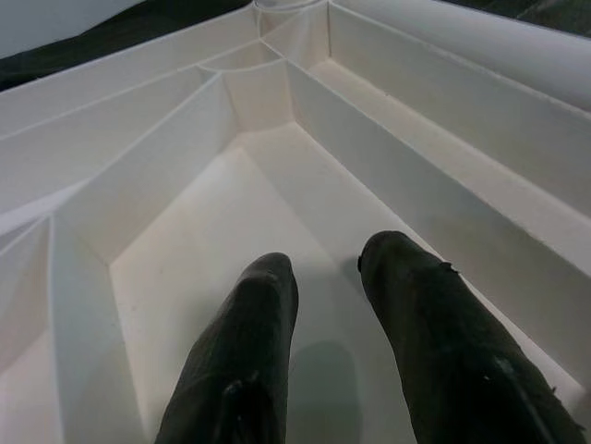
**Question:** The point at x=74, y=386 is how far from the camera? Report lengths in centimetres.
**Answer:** approx. 8.7 centimetres

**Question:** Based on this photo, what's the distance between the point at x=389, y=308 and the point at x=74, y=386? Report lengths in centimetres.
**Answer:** approx. 7.6 centimetres

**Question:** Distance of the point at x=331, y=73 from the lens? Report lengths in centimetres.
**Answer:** approx. 21.5 centimetres

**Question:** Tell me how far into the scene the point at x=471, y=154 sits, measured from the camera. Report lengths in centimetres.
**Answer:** approx. 15.1 centimetres

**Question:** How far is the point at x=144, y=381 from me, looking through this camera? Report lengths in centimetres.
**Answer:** approx. 11.5 centimetres

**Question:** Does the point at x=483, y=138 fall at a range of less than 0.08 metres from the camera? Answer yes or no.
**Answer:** no

